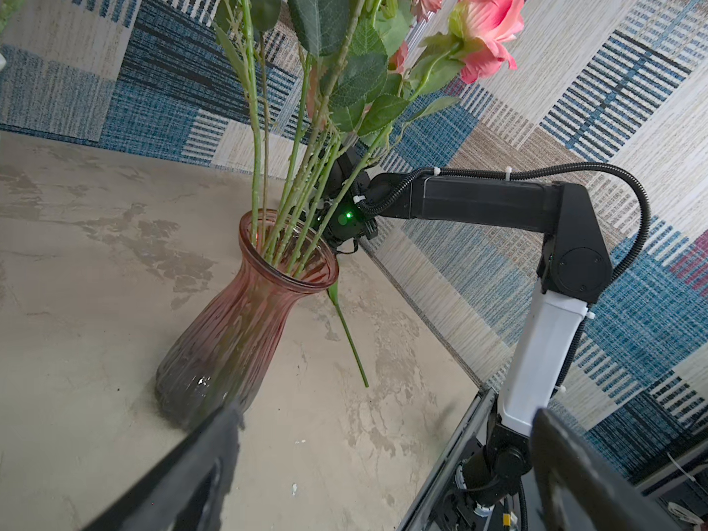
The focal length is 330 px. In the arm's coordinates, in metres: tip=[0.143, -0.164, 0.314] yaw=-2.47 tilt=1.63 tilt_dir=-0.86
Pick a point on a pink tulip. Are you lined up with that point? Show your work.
Pink tulip: pixel (484, 18)
Going straight down, the gripper lands: below the picture
Offset right in the picture ≈ -0.003 m
Offset up in the picture ≈ 0.265 m
Picture right, in the arm's axes = (cos(yaw), sin(yaw)) = (cos(-2.47), sin(-2.47)) = (-0.783, -0.622)
Picture up, in the arm's axes = (-sin(yaw), cos(yaw)) = (0.622, -0.783)
Move = offset right · picture right + offset up · picture up = -0.003 · (-0.783, -0.622) + 0.265 · (0.622, -0.783) = (0.167, -0.206) m
Target = tip + move = (0.143, -0.164) + (0.167, -0.206) = (0.310, -0.370) m
Distance to move = √(0.167² + (-0.206)²) = 0.265 m
Lined up (within 0.02 m)? 0.265 ≥ 0.02, so no
